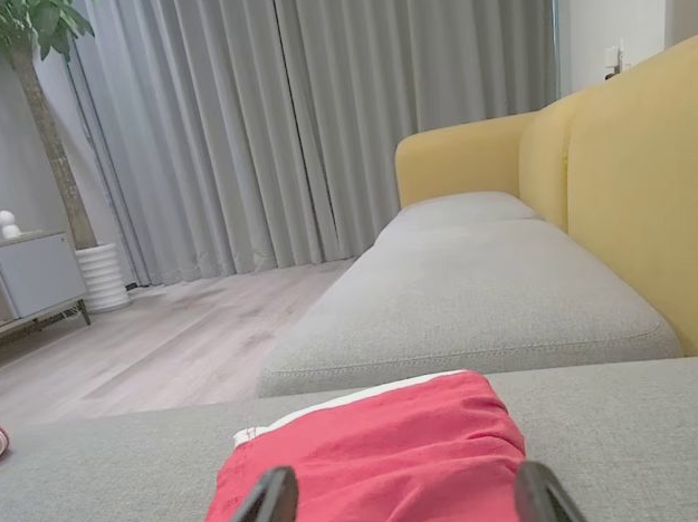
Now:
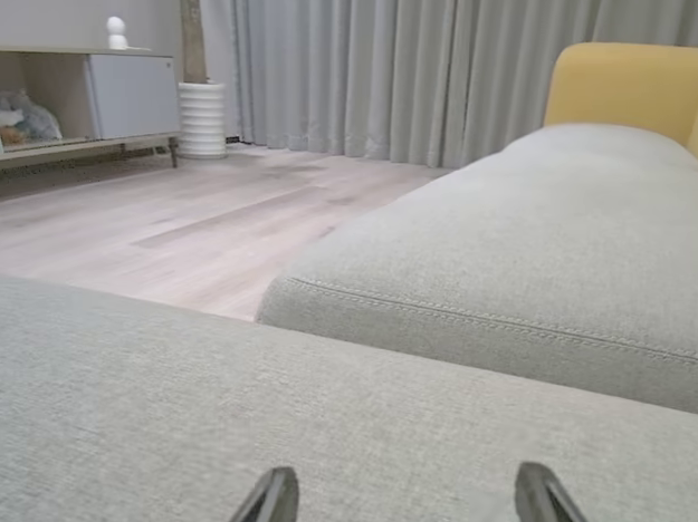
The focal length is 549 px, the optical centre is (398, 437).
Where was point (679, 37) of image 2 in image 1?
[486, 103]
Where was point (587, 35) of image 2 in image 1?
[413, 120]
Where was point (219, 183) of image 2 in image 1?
[136, 327]
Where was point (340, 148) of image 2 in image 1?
[231, 269]
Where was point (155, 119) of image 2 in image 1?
[63, 288]
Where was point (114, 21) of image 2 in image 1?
[3, 215]
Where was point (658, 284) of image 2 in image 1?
[502, 311]
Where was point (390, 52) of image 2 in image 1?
[253, 179]
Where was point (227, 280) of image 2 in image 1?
[181, 403]
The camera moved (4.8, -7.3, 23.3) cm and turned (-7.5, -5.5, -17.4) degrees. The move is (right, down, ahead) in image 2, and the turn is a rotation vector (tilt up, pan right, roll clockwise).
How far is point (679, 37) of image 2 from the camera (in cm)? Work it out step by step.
In image 1: (486, 103)
Lens distortion: too large to triangulate
Estimated depth ≈ 273.7 cm
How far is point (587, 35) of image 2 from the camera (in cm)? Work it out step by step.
In image 1: (413, 120)
Lens distortion: too large to triangulate
Estimated depth ≈ 285.4 cm
